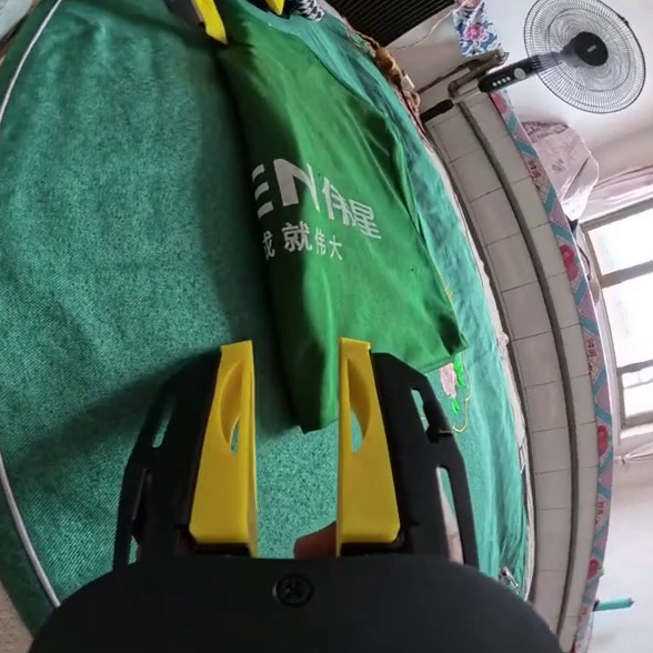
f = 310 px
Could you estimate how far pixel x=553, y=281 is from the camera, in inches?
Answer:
48.7 inches
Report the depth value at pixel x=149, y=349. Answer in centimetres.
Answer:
13.7 centimetres
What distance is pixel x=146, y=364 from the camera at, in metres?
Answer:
0.134 metres
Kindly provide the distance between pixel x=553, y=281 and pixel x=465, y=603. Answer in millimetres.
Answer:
1603 millimetres
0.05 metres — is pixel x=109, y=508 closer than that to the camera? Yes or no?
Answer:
no
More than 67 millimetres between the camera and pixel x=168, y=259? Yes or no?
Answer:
yes
